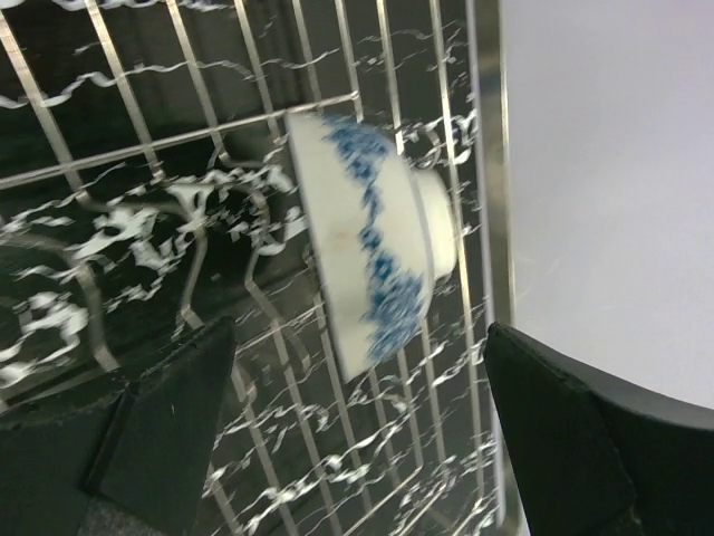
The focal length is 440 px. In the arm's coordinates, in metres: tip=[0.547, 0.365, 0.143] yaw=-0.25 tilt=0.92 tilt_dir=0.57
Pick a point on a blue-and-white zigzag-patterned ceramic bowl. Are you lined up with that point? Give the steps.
Blue-and-white zigzag-patterned ceramic bowl: at (380, 222)
Where the gripper would land if it went straight down: (356, 329)
Offset right in the picture ~ 0.010 m
Offset up in the picture ~ 0.035 m
Picture right, in the arm's axes = (cos(yaw), sin(yaw)) = (cos(-0.25), sin(-0.25)) = (0.969, -0.247)
Picture up, in the arm's axes = (-sin(yaw), cos(yaw)) = (0.247, 0.969)
Move = offset right * picture right + offset up * picture up = 0.010 * (0.969, -0.247) + 0.035 * (0.247, 0.969) = (0.018, 0.031) m
Target = tip + move = (0.547, 0.365) + (0.018, 0.031) = (0.565, 0.396) m
Length of the move = sqrt(0.018**2 + 0.031**2) = 0.036 m
Lined up (within 0.02 m)? 0.036 >= 0.02, so no
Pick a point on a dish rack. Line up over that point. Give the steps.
Dish rack: at (409, 466)
Where the gripper would land if it went straight down: (356, 329)
Offset right in the picture ~ 0.173 m
Offset up in the picture ~ -0.220 m
Picture right, in the arm's axes = (cos(yaw), sin(yaw)) = (cos(-0.25), sin(-0.25)) = (0.969, -0.247)
Picture up, in the arm's axes = (-sin(yaw), cos(yaw)) = (0.247, 0.969)
Move = offset right * picture right + offset up * picture up = 0.173 * (0.969, -0.247) + (-0.220) * (0.247, 0.969) = (0.113, -0.256) m
Target = tip + move = (0.547, 0.365) + (0.113, -0.256) = (0.660, 0.109) m
Length of the move = sqrt(0.113**2 + (-0.256)**2) = 0.280 m
Lined up before the move (within 0.02 m)? 0.280 >= 0.02, so no
